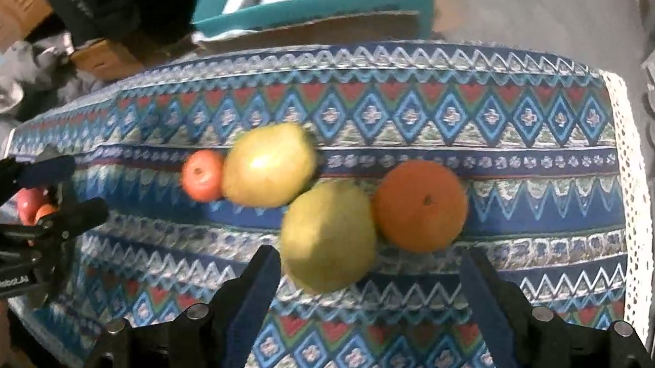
[request] farther from camera: the tomato or the orange?
[reply] the tomato
[request] How much distance separates the camera from the worktop?
[reply] 8 inches
[request] narrower than 6 inches, the orange? Write 1 for yes and 0 for no.
[reply] 1
